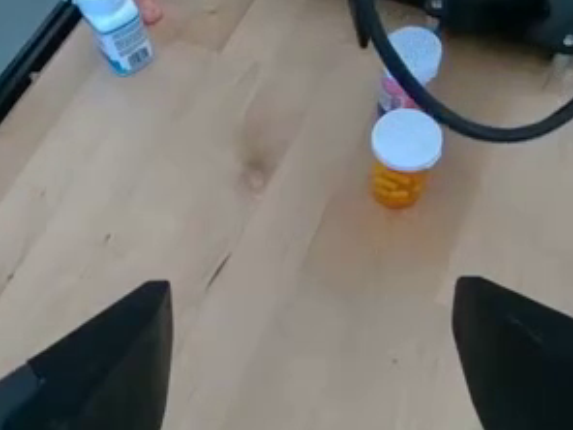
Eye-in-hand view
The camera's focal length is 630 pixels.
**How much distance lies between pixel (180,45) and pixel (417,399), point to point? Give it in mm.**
around 350 mm

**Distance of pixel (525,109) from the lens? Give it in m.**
around 0.491 m

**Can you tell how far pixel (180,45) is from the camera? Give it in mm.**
around 543 mm

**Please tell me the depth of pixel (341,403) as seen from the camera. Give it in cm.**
around 39.8 cm

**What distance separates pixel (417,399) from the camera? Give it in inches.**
around 15.6 in

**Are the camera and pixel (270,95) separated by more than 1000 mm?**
nope

